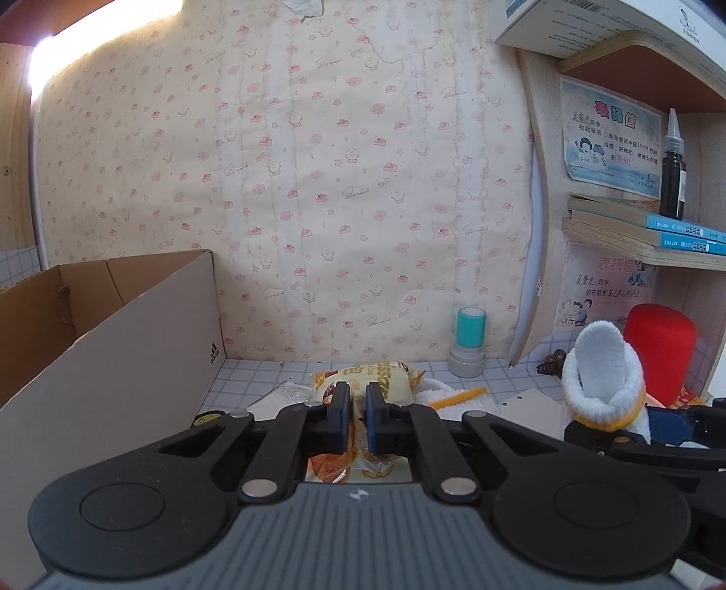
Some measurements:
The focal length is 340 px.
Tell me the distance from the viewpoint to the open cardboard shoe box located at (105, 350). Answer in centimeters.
about 13.9 centimeters

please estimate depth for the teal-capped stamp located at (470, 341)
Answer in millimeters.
about 301 millimeters

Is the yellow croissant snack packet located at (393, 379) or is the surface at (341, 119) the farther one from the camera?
the surface at (341, 119)

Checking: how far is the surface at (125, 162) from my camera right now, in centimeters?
about 26.2 centimeters

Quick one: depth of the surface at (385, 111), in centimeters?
about 24.8 centimeters

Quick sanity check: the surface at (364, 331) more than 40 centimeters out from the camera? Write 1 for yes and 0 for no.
0

